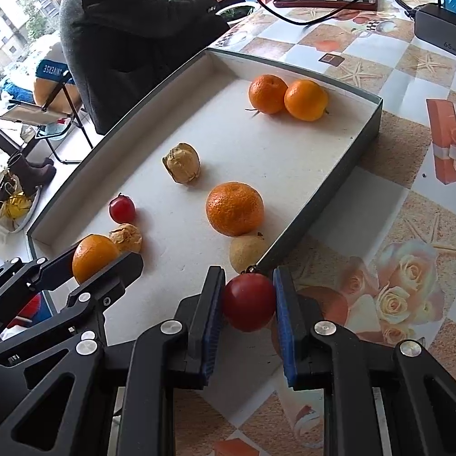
<question>How broad is the orange located at (235, 208)? No need to be exact. Tell me briefly.</question>
<answer>My estimate is 0.04 meters.</answer>
<question>Find the depth of the charger located at (439, 26). No need to be exact. Tell me briefly.</question>
<answer>I'd say 0.21 meters.</answer>
